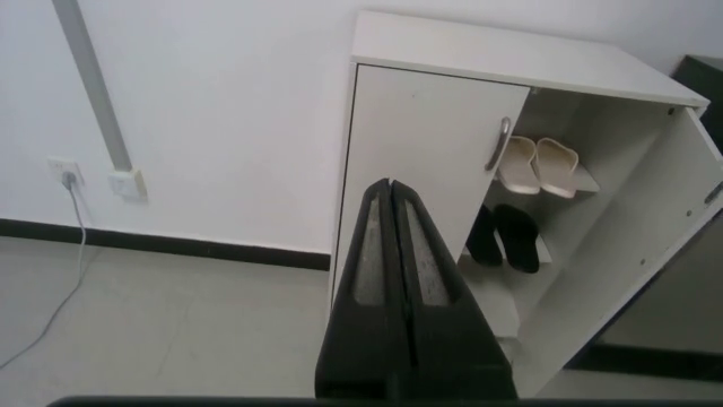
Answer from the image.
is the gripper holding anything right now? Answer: no, its fingers are closed together with nothing visible between them.
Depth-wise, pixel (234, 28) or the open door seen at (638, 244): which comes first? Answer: the open door seen at (638, 244)
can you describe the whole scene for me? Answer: a dark gripper points toward a white cabinet standing against a white wall, with one door shut and the other open to show a light pair and a dark pair of shoes on the shelves. to the left, a cable is plugged in at the wall and trails down across the pale floor. a dark baseboard runs along the bottom of the wall.
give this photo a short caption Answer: robot gripper facing a white shoe cabinet
